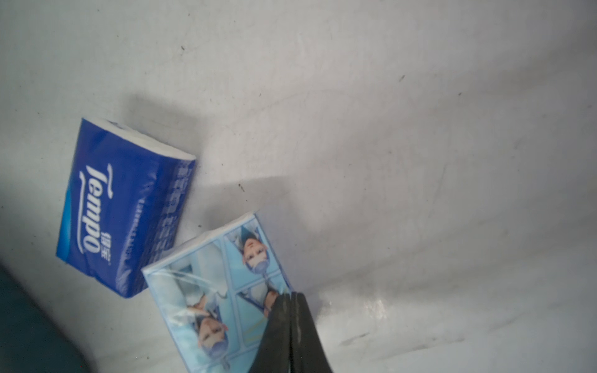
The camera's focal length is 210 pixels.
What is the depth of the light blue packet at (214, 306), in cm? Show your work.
Real span ≈ 4.9 cm
Opposite edges: (168, 329), (284, 274)
Span in pixels = √((284 - 168)² + (329 - 274)²) = 128 px
Distance = focal length · real span / span in pixels = 210 · 4.9 / 128 = 8.0 cm
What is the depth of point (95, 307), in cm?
13.9
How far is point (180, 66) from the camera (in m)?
0.115
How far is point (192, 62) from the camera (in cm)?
11.4
